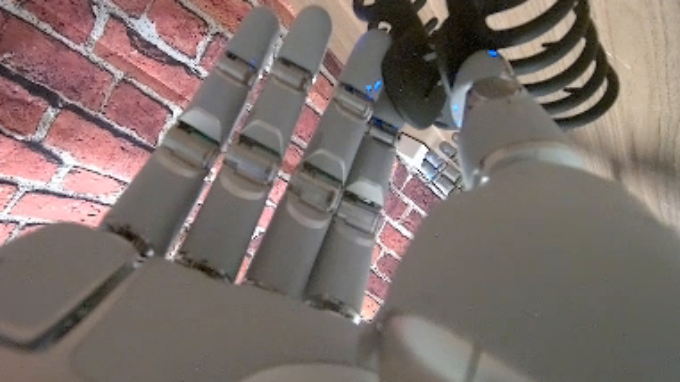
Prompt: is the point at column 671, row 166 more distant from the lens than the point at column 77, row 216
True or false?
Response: false

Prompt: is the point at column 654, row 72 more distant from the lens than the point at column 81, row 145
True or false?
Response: false

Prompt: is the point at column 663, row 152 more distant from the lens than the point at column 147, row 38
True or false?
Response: false

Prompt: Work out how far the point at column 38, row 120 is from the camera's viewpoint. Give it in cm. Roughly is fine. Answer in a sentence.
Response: The point at column 38, row 120 sits about 49 centimeters away.

